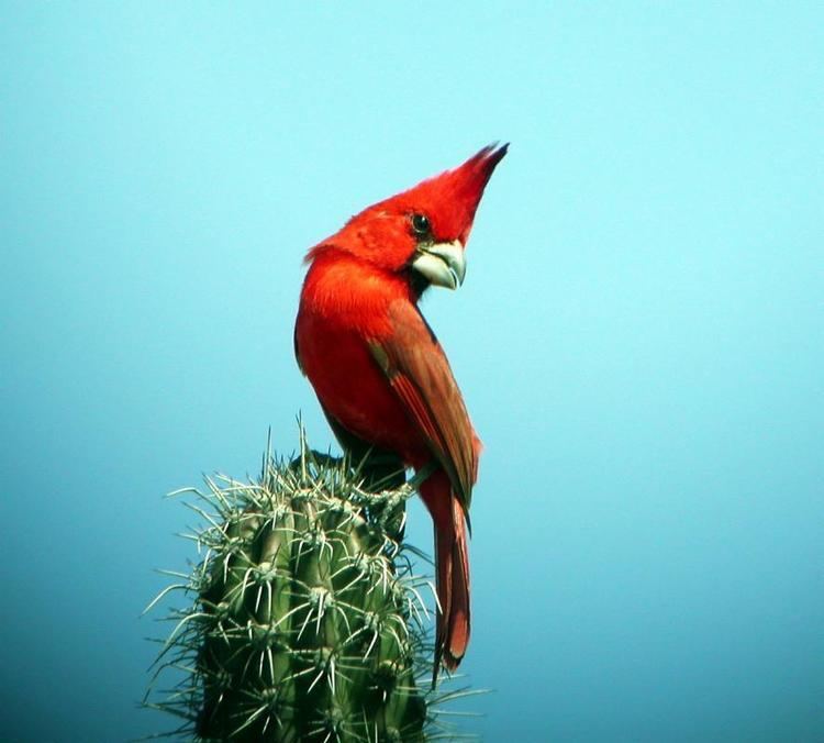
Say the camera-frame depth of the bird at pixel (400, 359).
Approximately 531 mm
